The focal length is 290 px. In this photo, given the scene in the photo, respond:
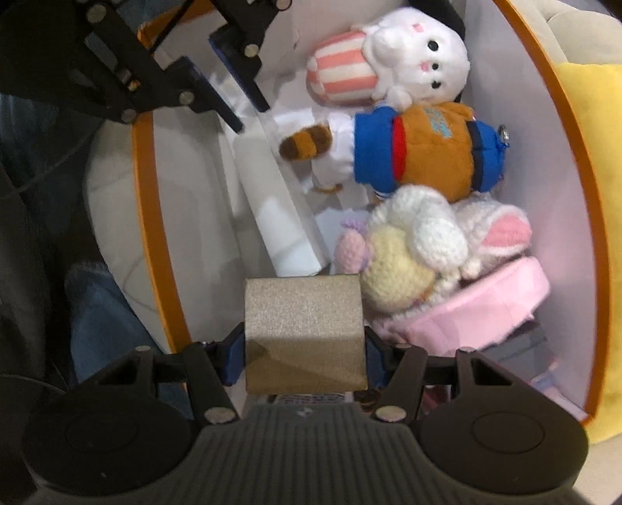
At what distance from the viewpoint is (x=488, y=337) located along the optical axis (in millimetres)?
132

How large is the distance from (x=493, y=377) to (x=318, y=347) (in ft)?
0.22

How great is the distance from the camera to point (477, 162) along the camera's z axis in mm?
153

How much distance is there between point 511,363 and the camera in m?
0.14

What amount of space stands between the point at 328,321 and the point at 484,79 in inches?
7.87

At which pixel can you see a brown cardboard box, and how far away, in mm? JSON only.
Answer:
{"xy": [303, 330], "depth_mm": 116}

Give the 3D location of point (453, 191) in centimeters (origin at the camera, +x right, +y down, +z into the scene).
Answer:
(8.9, -4.5, 16.3)

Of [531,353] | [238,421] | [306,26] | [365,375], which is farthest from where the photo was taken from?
[306,26]

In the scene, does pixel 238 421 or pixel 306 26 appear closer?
pixel 238 421

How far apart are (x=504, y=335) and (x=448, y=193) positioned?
0.09 meters

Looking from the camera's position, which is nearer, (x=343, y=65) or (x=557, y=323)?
(x=557, y=323)

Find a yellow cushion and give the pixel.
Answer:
(583, 97)

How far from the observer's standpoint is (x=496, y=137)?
0.15 metres

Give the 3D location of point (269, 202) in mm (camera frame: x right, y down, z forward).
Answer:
(-25, -38, 178)

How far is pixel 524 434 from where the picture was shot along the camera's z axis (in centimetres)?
4.2

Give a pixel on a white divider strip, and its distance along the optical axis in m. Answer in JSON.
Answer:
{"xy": [271, 202], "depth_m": 0.178}

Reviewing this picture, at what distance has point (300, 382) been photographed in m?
0.11

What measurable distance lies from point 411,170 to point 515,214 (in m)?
0.07

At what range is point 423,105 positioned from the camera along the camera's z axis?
0.535 ft

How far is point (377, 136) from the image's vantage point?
159 millimetres

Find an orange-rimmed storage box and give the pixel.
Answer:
[147, 194]
